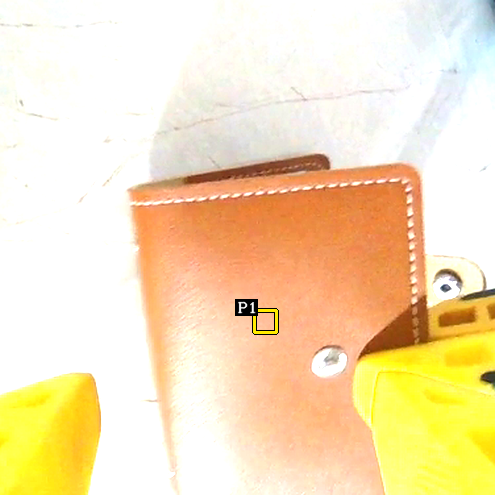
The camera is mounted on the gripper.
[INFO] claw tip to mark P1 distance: 5 cm
